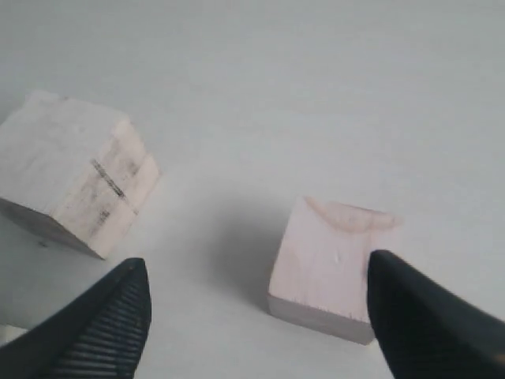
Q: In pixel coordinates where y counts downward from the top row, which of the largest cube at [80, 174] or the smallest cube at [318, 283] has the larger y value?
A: The smallest cube.
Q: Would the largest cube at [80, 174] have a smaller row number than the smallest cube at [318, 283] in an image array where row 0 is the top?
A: Yes.
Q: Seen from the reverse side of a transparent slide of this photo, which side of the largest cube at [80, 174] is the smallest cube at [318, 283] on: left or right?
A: Left.
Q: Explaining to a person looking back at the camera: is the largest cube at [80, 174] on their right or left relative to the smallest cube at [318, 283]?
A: Right.
